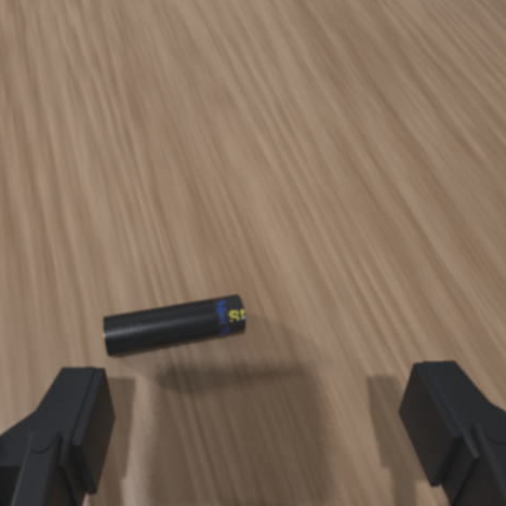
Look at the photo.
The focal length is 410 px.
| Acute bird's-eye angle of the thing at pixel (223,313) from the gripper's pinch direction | 12 degrees |
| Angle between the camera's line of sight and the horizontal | 58 degrees |
